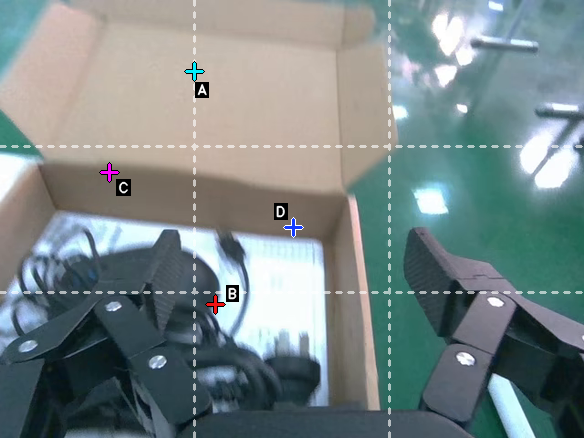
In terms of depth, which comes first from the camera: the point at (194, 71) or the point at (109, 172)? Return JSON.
{"value": "point at (109, 172)"}
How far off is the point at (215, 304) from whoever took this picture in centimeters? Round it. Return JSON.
{"value_cm": 30}
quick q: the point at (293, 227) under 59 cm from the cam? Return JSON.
{"value": true}
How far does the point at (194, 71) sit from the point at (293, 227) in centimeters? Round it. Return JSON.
{"value_cm": 17}
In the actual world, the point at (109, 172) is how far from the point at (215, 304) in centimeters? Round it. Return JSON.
{"value_cm": 13}
